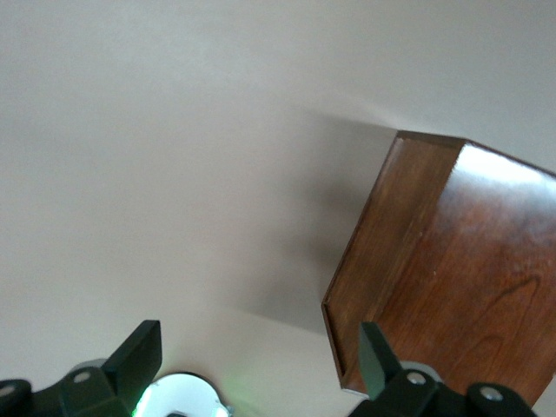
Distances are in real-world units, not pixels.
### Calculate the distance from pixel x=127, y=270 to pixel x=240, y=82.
Approximately 39.2 centimetres.

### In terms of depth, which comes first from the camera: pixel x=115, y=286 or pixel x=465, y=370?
Pixel x=465, y=370.

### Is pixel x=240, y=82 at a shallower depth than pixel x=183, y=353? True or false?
True.

